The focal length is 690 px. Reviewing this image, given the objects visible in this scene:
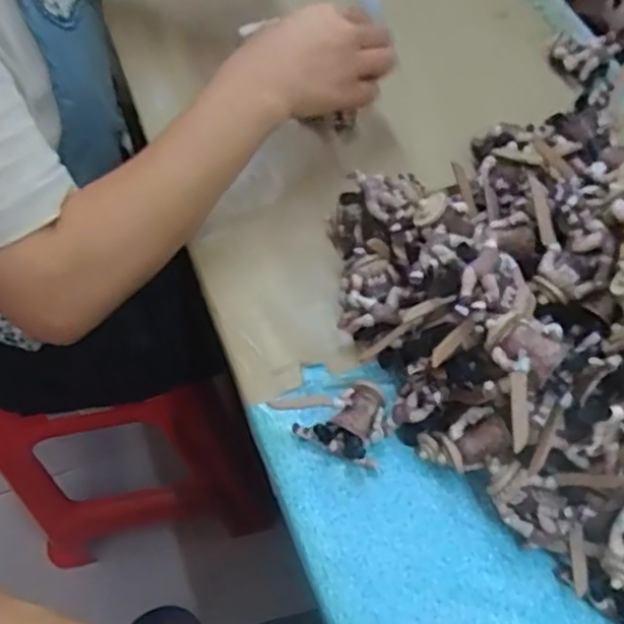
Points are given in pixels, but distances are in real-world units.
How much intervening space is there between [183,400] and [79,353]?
0.25 metres

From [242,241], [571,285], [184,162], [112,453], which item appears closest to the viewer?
[571,285]

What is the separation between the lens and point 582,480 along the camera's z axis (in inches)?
15.92

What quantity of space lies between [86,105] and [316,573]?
1.412ft

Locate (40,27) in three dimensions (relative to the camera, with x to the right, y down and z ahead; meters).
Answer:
(-0.200, -0.203, 0.561)

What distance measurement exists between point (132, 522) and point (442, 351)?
79.3 cm

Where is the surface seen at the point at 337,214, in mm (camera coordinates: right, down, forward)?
(22, -73, 575)

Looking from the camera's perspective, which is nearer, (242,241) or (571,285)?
(571,285)

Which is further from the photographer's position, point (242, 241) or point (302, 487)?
point (242, 241)

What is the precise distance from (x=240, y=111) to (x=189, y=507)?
2.316 ft

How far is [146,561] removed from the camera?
1172mm

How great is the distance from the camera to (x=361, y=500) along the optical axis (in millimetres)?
462

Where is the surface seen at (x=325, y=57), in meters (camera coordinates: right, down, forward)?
(0.012, -0.187, 0.565)

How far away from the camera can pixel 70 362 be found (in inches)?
26.48

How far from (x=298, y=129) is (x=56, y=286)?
0.27 meters

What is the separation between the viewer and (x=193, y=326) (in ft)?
2.21

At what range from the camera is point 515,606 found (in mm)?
415

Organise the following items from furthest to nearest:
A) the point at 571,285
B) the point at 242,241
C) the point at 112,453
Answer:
the point at 112,453 > the point at 242,241 > the point at 571,285

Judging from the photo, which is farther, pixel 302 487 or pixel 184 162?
pixel 184 162

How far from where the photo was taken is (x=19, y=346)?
2.146 ft

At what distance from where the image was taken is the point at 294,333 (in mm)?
536

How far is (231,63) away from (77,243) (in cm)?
17.3

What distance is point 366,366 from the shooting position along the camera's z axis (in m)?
0.52
